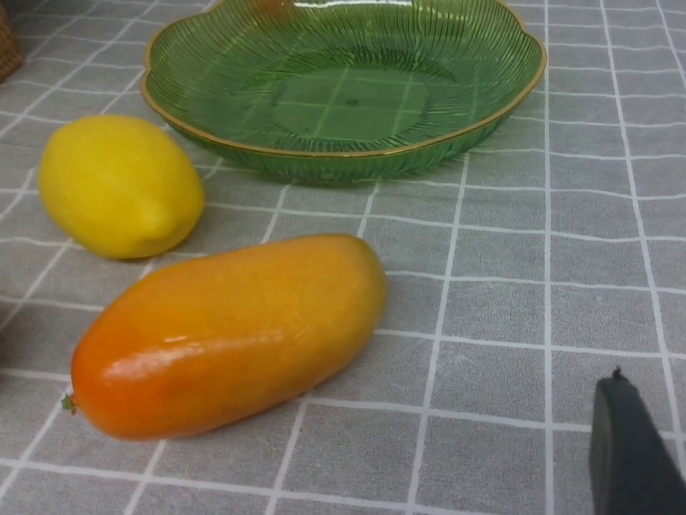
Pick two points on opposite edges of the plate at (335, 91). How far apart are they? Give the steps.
True span: about 21.6 cm
Opposite edges: (142, 92), (529, 92)
Apparent span = 529 - 142 = 387 px
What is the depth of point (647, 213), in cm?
35.1
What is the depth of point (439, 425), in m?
0.253
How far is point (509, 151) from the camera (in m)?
0.394
